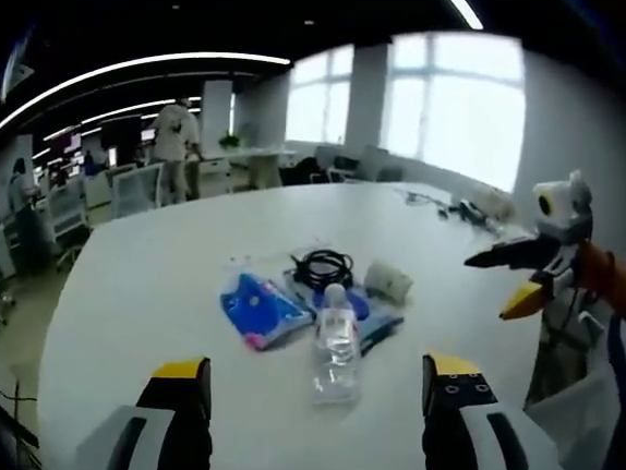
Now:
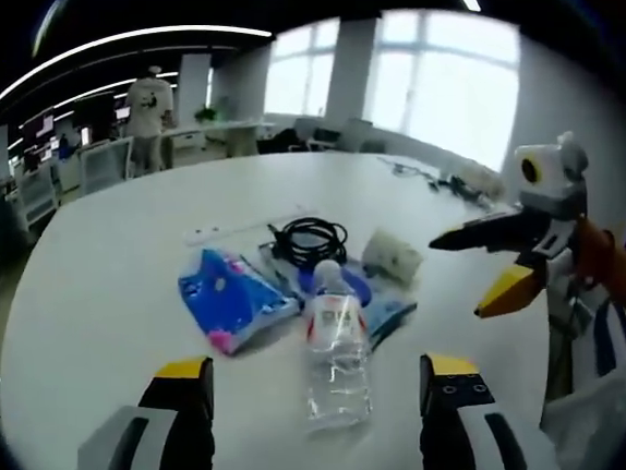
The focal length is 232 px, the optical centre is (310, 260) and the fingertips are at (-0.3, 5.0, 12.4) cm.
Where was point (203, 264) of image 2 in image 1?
[240, 285]
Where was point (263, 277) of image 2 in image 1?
[286, 296]
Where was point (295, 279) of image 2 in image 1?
[310, 298]
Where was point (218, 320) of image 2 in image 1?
[253, 325]
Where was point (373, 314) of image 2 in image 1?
[368, 325]
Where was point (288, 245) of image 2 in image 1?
[306, 272]
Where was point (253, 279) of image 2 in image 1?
[279, 297]
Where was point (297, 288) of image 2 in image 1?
[311, 304]
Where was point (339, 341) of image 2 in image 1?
[337, 341]
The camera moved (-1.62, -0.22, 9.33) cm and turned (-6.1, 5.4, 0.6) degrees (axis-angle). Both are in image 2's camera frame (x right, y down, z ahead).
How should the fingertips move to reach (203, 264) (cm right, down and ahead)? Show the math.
In image 1: (240, 285)
Lens distortion: too large to triangulate
Depth by eye ~ 27.2 cm
Right of the camera ~ -13.5 cm
Down from the camera ~ 0.4 cm
From the fingertips = (right, down, depth) - fingertips = (-13.5, 0.4, 27.2) - (-0.3, 5.0, 12.4) = (-13.2, -4.6, 14.8) cm
Between the fingers? no
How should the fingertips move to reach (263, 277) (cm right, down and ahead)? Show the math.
In image 1: (286, 296)
Lens distortion: small
Corrected for the turn = (286, 296) rotated by (6.1, -5.4, -0.6) degrees = (264, 272)
Disparity in y = 272 - 277 = -5 px, too small to triangulate
Depth by eye ~ 29.9 cm
Right of the camera = (x - centre x) * depth / focal length = (263 - 310) * 29.9 / 232 = -6.1 cm
Down from the camera = (y - centre y) * depth / focal length = (277 - 260) * 29.9 / 232 = 2.2 cm
From the fingertips = (right, down, depth) - fingertips = (-6.1, 2.2, 29.9) - (-0.3, 5.0, 12.4) = (-5.8, -2.8, 17.5) cm
Between the fingers? no
